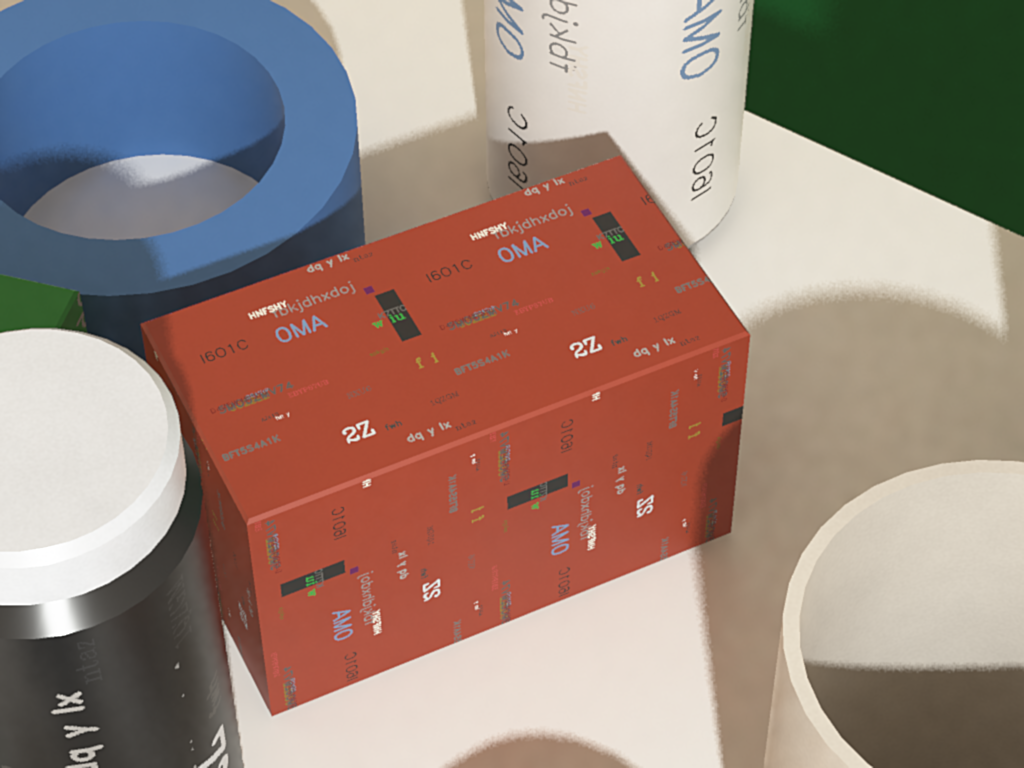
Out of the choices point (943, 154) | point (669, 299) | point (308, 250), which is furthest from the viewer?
point (943, 154)

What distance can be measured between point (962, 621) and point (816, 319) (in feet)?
0.496

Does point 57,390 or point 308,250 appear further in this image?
point 308,250

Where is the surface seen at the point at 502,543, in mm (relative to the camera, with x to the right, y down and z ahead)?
(-2, 35, 601)

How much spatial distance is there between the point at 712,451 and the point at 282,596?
0.105 metres

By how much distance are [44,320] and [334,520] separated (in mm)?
89

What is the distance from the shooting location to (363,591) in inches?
23.23

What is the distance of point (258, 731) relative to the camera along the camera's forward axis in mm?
607

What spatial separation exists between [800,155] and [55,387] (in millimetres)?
288

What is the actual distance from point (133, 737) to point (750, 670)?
0.163m

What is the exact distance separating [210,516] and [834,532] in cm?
15.4

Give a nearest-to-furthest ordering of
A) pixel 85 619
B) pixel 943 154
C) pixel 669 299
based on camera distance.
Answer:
pixel 85 619
pixel 669 299
pixel 943 154

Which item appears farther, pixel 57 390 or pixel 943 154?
pixel 943 154

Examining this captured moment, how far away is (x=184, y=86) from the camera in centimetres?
70.4

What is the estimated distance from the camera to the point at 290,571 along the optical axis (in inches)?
22.54

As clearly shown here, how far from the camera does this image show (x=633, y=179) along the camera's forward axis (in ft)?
2.022

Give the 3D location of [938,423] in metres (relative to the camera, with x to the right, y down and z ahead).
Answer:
(0.105, 0.010, 0.664)

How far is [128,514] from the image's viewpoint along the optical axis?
47.5cm

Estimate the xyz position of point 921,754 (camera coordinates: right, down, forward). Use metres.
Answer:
(0.089, 0.081, 0.589)

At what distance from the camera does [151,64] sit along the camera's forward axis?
699 millimetres

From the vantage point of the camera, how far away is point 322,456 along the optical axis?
56.5 cm

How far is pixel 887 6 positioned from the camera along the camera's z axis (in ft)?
3.847

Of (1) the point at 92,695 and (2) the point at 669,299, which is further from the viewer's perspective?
(2) the point at 669,299
